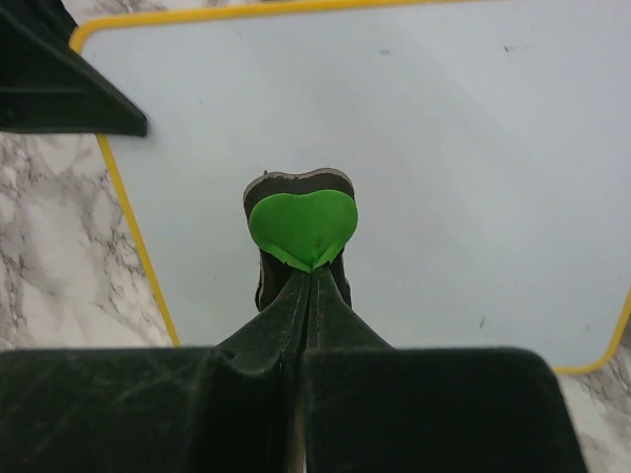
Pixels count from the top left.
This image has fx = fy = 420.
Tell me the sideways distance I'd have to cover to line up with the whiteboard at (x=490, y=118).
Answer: 10.0 cm to the right, roughly.
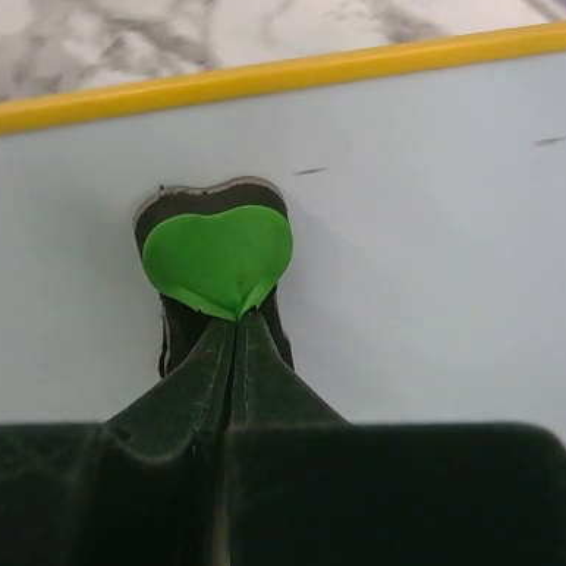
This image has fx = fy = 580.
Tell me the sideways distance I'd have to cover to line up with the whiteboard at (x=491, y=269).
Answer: 7.2 cm to the right, roughly.
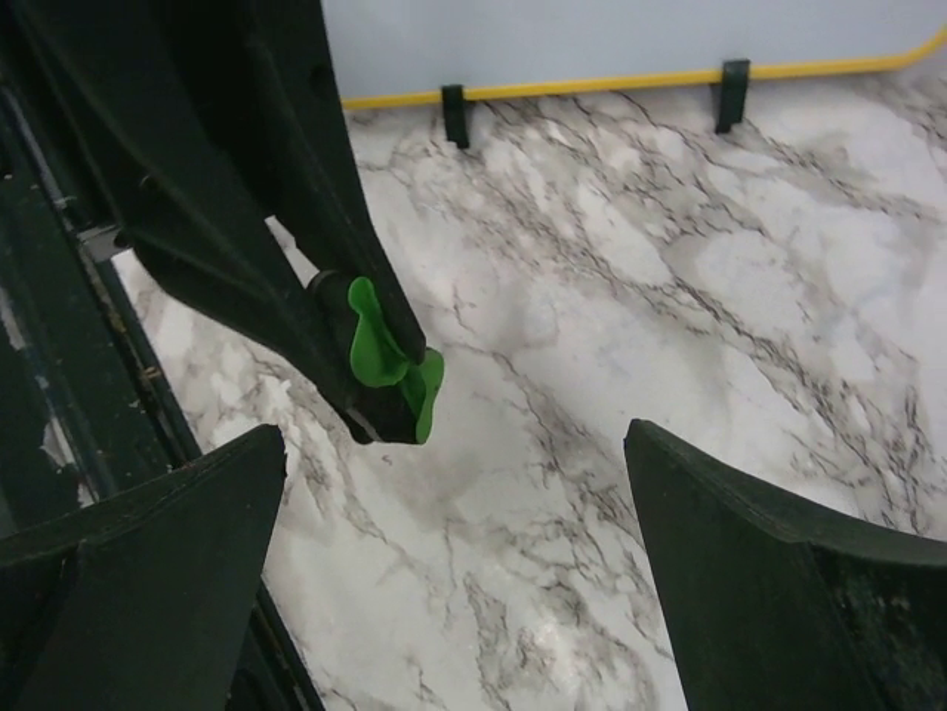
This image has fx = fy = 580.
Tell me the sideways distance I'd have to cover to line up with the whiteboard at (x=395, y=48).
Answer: 3.9 cm to the left, roughly.
